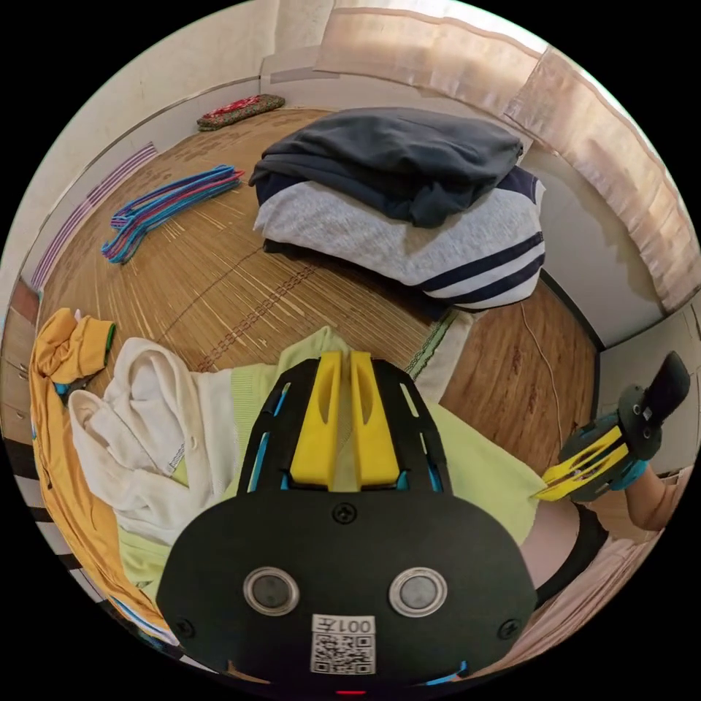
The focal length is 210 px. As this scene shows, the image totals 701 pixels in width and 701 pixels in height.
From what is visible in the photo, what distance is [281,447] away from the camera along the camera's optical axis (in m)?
0.068

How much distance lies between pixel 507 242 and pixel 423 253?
82 millimetres

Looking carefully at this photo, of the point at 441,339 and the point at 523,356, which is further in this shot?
the point at 523,356

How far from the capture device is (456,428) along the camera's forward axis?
0.162 m

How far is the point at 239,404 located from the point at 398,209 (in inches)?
8.36

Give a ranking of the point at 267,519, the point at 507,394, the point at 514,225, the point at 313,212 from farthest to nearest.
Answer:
the point at 507,394
the point at 313,212
the point at 514,225
the point at 267,519

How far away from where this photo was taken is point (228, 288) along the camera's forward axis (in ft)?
0.773

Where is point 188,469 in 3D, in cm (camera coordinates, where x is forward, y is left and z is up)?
(13.1, 14.8, -10.2)

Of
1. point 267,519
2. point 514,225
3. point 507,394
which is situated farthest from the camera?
point 507,394

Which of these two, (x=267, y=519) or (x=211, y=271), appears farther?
(x=211, y=271)

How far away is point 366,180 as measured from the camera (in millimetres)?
134

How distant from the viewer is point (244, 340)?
0.701ft

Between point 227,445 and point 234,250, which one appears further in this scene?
point 234,250

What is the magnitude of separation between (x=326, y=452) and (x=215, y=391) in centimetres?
15.1

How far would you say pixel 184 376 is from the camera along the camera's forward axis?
0.158m

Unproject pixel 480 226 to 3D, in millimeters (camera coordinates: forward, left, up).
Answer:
(133, -107, 109)

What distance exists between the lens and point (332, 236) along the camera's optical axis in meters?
0.185

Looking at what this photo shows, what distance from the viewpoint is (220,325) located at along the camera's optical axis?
218mm

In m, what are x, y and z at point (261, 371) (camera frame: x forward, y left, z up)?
(0.178, 0.085, -0.014)

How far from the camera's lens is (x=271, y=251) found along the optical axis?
10.18 inches

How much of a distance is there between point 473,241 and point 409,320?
12.0 centimetres

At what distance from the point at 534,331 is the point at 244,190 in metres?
1.465

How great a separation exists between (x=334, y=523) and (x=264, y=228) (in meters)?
0.286
